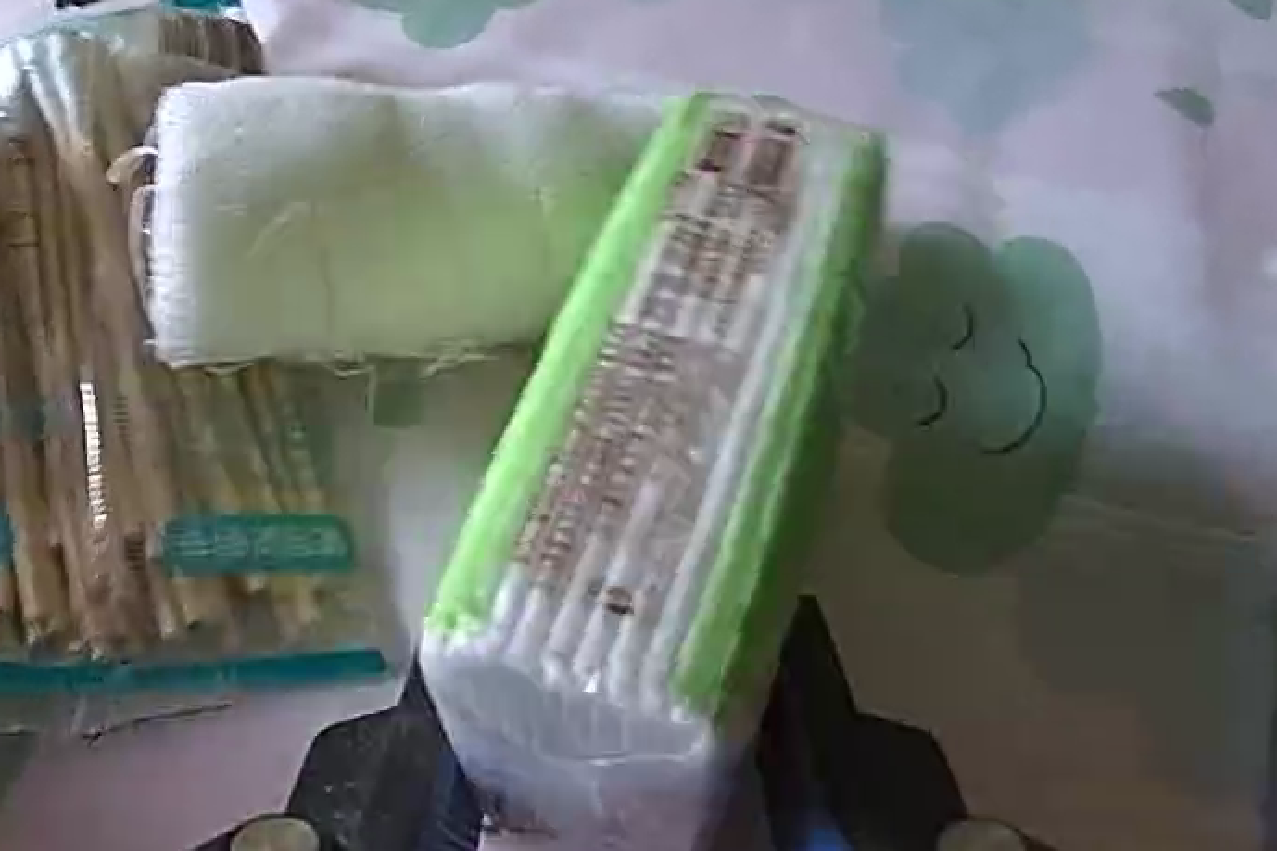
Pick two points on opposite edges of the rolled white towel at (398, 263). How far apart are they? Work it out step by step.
True size ≈ 3.2 cm
Edge pixels: (395, 360), (406, 87)
Size in the image = √((406 - 395)² + (360 - 87)²) = 273 px
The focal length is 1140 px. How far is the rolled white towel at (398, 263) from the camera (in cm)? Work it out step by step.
Distance from the camera = focal length × true size / size in the image = 1140 × 3.2 / 273 = 13.4 cm
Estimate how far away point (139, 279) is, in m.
0.136
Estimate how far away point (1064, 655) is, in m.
0.132
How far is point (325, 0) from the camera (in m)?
0.210
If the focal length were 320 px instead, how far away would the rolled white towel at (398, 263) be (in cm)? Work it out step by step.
Distance from the camera = focal length × true size / size in the image = 320 × 3.2 / 273 = 3.8 cm
